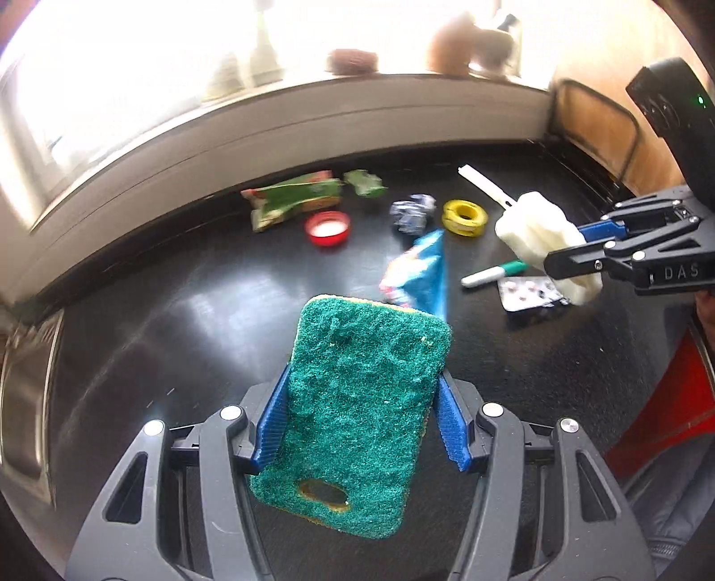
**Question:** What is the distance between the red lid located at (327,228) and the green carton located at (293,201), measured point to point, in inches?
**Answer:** 2.7in

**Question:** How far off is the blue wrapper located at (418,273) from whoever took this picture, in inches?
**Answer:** 10.1in

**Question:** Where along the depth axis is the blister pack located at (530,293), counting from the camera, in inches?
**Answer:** 10.9in

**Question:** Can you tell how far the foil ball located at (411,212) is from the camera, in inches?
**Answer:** 12.8in

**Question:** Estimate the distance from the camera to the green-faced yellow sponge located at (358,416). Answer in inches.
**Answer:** 3.7in

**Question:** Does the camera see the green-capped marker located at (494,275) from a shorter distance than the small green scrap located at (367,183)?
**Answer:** yes

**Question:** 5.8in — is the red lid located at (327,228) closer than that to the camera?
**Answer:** no

